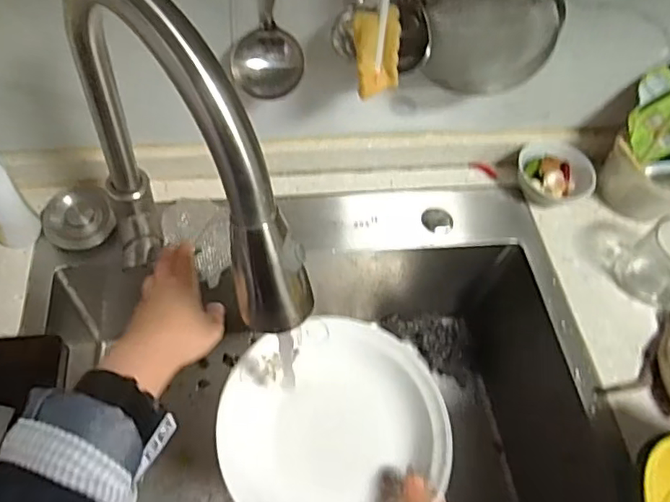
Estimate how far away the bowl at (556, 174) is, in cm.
70.1
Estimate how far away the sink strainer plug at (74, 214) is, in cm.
64.6
